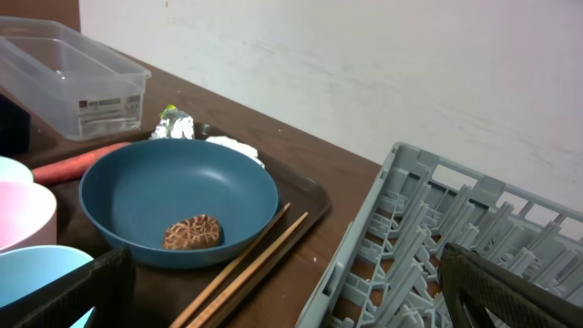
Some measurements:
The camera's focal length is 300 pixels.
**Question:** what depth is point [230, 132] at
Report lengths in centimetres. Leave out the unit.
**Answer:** 57.9

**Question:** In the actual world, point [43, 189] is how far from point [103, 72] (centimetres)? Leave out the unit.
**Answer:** 39.9

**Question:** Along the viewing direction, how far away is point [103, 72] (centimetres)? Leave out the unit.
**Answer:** 53.3

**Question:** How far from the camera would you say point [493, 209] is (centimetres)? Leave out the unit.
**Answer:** 43.5

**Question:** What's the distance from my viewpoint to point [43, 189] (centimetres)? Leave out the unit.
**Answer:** 21.6

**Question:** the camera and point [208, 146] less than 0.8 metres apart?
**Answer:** yes

